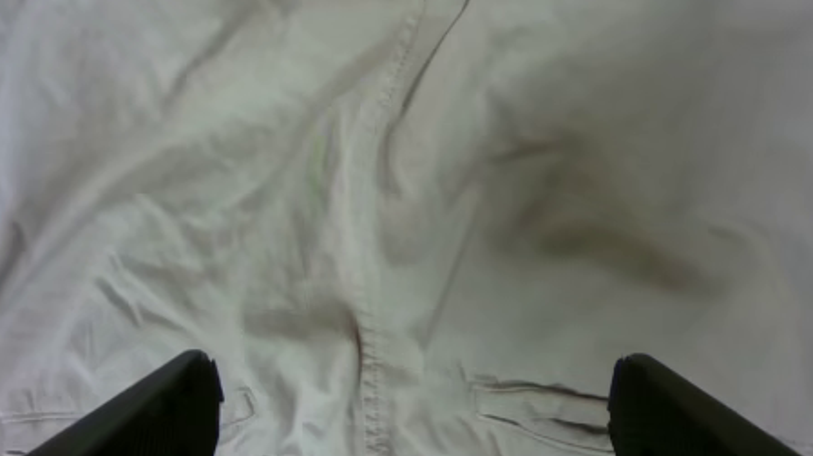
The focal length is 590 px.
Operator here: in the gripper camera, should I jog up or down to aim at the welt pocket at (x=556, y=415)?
down
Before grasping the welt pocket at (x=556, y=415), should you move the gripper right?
Yes.
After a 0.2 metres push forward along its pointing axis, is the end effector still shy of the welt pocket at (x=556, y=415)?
No.
